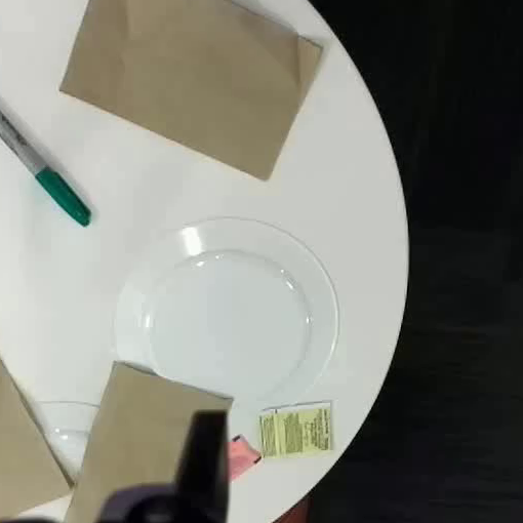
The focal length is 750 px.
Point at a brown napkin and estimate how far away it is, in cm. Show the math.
Pixel: (187, 66)
Edges: (84, 18), (296, 112)
Span in the image = √((296 - 84)² + (112 - 18)²) = 232 px
Actual span ≈ 16.2 cm
Distance from the camera = focal length × actual span / span in the image = 750 × 16.2 / 232 = 52.4 cm
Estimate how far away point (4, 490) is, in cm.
65.4
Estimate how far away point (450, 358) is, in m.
1.589
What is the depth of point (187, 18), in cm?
52.6
